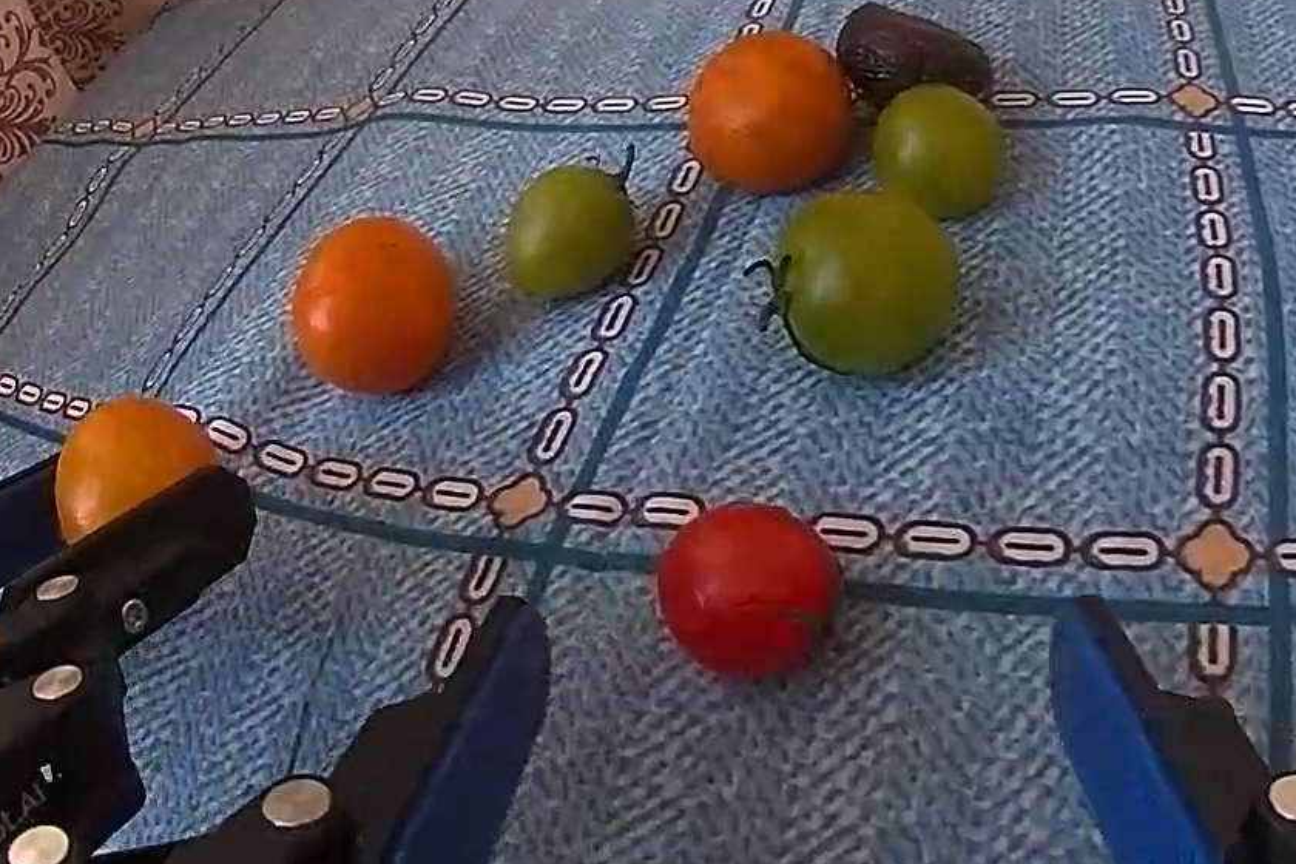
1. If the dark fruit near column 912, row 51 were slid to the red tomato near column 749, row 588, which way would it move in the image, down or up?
down
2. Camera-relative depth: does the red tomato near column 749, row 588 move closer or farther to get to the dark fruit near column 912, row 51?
farther
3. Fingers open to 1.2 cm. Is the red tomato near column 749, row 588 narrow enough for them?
no
